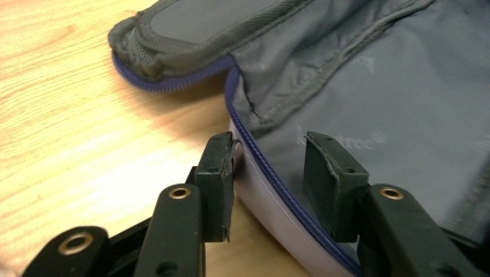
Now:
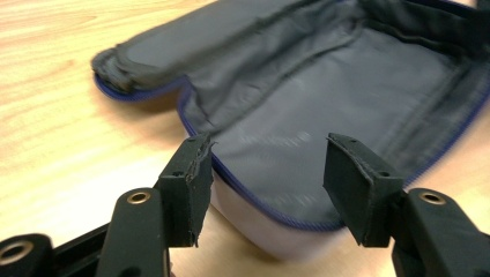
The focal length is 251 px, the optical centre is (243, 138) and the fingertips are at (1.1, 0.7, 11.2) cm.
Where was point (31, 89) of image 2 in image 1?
[28, 62]
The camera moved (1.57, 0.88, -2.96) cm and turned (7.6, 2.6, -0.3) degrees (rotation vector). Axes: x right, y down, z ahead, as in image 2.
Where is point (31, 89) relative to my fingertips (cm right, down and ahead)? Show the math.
Match in image 1: (28, 62)
Lens distortion: small
With the camera's turn undone = (28, 62) rotated by (-7.6, -2.6, 0.3) degrees = (15, 94)
Parallax in x = 15 - 31 = -16 px
Pixels from centre = 15 - 243 = -228 px
Depth = (focal length * move right - pixels from centre * move ahead) / parallax = (251 * 1.57 - (-228) * (-2.96)) / (-16) = (394.07 - 674.88) / (-16) = -280.81 / (-16) = 17.6 cm
Right of the camera: about -15.1 cm
Down from the camera: about -3.5 cm
Offset = (right, down, depth) - fingertips = (-15.1, -3.5, 17.6) - (1.1, 0.7, 11.2) = (-16.2, -4.2, 6.4) cm
Between the fingers? no
